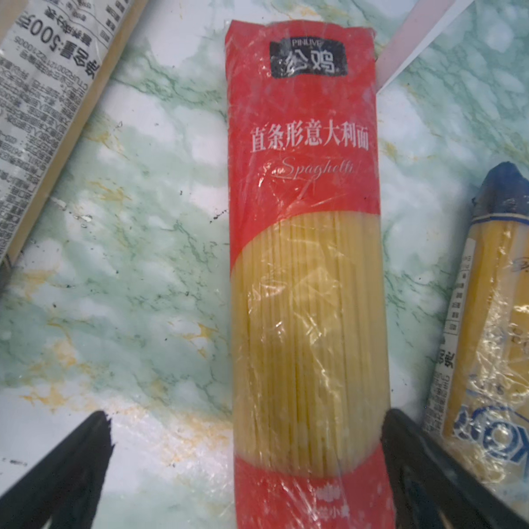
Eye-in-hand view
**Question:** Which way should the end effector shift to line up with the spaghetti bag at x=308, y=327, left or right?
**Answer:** To reach the spaghetti bag at x=308, y=327, the hand has to go right.

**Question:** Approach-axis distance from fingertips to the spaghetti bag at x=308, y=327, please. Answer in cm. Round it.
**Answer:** Counting only the direction the gripper points, the spaghetti bag at x=308, y=327 is ahead of the jaw tips by 5 cm.

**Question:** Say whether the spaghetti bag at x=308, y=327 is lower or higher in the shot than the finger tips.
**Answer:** In the shot, the spaghetti bag at x=308, y=327 appears higher than the finger tips.

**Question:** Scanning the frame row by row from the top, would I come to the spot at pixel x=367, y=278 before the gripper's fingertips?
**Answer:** Yes.

